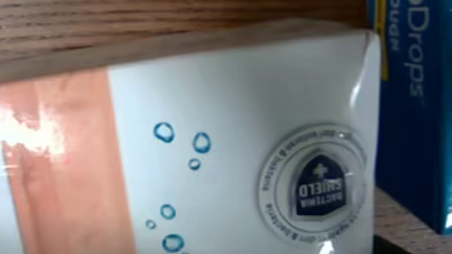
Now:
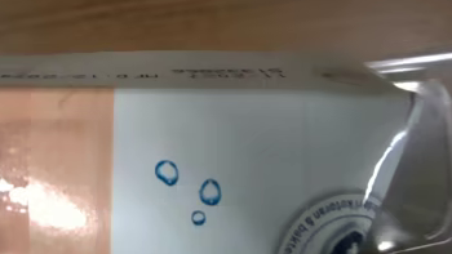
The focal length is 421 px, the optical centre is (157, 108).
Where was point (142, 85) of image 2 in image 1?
moved
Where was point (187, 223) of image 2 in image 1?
moved
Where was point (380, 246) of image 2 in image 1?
out of view
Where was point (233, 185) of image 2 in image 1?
moved
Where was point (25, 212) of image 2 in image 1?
moved
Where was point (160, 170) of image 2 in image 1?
moved
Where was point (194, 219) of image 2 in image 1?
moved
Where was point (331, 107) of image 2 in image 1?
moved
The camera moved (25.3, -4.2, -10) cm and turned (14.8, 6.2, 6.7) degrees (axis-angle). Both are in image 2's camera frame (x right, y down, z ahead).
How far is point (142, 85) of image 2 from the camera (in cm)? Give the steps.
In image 1: it moved, so can't triangulate
Depth by eye ≈ 6.3 cm
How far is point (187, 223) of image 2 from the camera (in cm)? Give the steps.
In image 1: it moved, so can't triangulate
Depth by eye ≈ 6.1 cm
